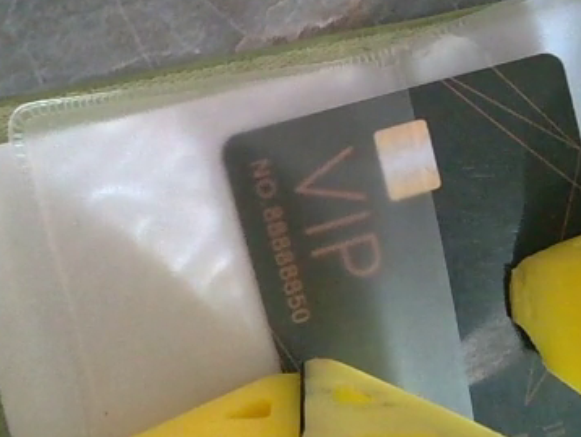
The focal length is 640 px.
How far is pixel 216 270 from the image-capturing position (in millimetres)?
91

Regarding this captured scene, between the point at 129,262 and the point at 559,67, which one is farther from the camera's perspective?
the point at 559,67

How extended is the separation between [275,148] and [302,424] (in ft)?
0.127

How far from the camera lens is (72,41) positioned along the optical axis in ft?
0.286

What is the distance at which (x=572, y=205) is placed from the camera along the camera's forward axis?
10.6cm

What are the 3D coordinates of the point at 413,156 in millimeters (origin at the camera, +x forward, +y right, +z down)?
(99, 19, -10)

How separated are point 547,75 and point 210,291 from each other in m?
0.068

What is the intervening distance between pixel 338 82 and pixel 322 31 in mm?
12

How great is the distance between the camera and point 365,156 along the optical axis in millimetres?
97

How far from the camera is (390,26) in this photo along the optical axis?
105 millimetres

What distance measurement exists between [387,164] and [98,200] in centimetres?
4.3

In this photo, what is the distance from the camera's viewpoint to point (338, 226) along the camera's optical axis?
96mm

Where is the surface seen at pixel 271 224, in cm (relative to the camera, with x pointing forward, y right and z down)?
(9.3, -0.3, 0.1)

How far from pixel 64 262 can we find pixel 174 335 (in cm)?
1.8

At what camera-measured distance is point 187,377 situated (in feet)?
0.297

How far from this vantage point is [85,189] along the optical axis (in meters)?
0.083

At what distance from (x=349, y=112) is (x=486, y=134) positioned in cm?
2.4

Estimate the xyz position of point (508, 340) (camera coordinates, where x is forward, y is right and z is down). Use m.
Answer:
(0.105, 0.036, 0.020)

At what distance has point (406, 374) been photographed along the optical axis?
10.0cm

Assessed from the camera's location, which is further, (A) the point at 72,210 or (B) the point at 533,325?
(B) the point at 533,325
